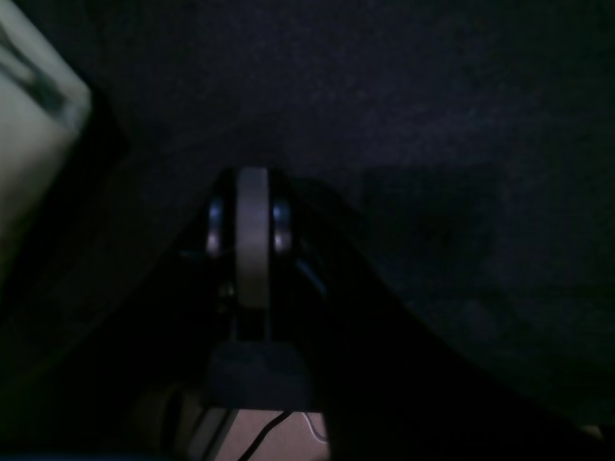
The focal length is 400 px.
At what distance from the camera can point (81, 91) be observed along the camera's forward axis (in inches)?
5.32

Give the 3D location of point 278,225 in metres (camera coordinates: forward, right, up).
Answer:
(0.087, -0.007, 0.001)

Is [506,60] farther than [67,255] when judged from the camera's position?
No

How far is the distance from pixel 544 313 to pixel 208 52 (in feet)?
0.482

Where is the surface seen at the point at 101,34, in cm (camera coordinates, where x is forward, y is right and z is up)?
(13.8, -7.7, 7.3)

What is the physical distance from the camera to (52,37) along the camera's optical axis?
0.141 meters

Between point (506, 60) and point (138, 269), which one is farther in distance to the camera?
point (138, 269)

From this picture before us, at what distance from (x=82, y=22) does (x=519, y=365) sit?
20.5cm

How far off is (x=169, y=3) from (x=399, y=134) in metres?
0.090

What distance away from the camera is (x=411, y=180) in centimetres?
13.7

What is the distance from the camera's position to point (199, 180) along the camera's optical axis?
15.0cm

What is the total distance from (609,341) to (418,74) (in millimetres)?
110

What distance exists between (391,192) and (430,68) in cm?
4.0

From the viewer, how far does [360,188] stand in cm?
14.1

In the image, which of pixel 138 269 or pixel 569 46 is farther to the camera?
pixel 138 269

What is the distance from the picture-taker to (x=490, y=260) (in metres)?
0.142

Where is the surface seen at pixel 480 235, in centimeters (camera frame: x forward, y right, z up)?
(14.0, 5.7, -0.2)

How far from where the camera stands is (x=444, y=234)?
142mm

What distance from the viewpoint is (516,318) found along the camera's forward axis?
0.484ft

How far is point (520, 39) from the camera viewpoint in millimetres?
119

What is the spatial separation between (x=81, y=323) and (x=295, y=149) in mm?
144
